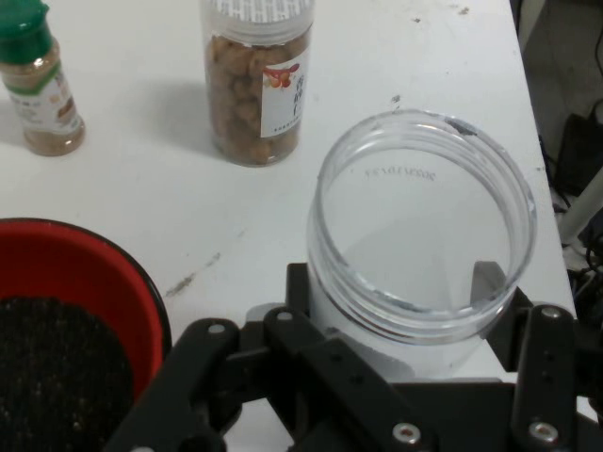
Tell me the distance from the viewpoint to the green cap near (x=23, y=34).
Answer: 303 mm.
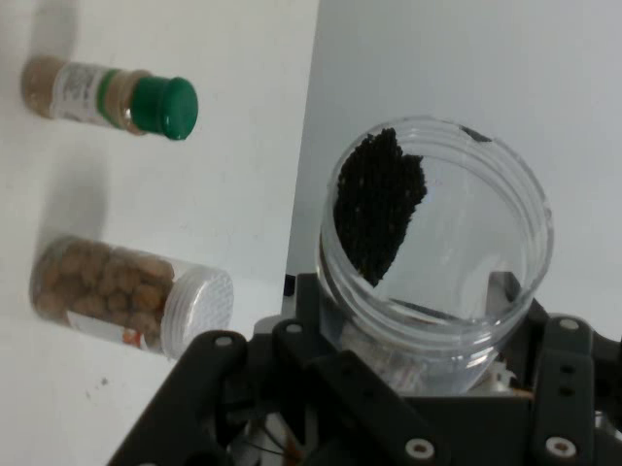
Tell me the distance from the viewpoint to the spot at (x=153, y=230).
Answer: 514 mm.
